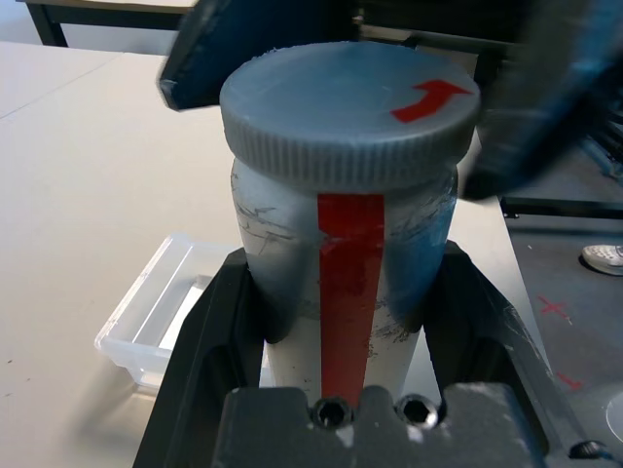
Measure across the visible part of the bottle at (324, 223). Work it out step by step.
Real span ≈ 4.6 cm
Edges: (238, 223), (449, 223)
Span in the image = 449 − 238 = 211 px
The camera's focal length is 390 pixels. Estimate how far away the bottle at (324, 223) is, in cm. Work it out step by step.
Depth = focal length × real span / span in the image = 390 × 4.6 / 211 = 8.5 cm
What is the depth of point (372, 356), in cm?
9.8
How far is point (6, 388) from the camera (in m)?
0.21
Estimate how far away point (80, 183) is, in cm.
37.2
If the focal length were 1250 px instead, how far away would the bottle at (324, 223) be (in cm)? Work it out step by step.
Depth = focal length × real span / span in the image = 1250 × 4.6 / 211 = 27.3 cm
